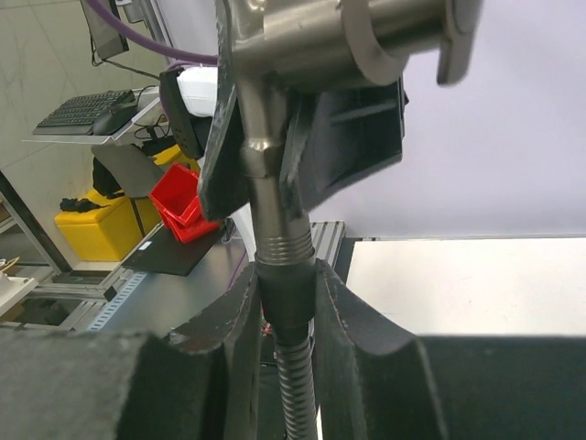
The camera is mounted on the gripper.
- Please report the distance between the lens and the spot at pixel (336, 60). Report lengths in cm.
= 9.3
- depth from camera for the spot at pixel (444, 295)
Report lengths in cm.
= 62.2
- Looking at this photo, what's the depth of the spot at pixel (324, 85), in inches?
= 4.0
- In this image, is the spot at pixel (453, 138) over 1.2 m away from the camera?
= no
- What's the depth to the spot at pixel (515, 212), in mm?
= 751
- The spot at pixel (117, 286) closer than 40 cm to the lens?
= no
